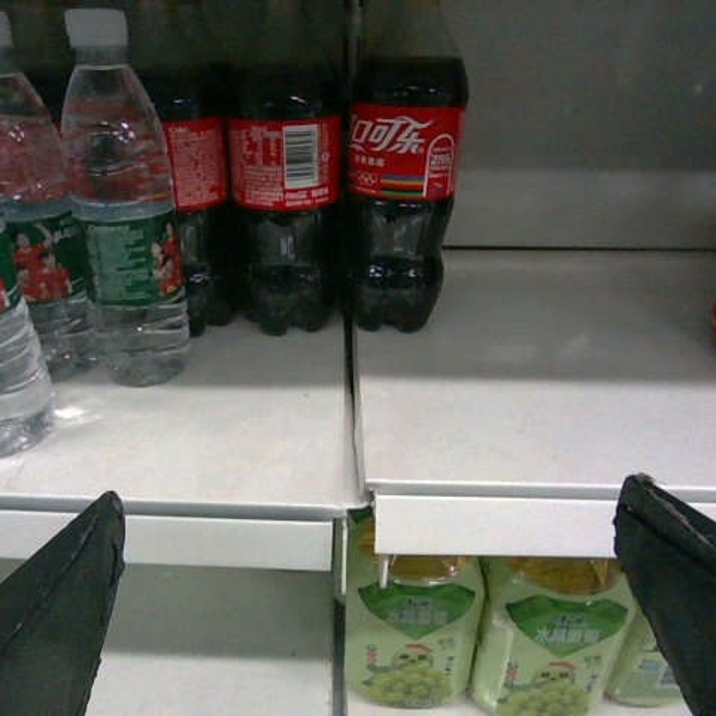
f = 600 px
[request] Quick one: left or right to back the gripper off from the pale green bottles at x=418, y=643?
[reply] left
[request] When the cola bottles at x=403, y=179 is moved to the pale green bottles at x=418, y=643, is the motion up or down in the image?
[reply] down
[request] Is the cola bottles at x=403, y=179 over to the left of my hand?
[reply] No.
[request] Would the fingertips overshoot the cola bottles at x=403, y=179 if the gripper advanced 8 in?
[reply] No.
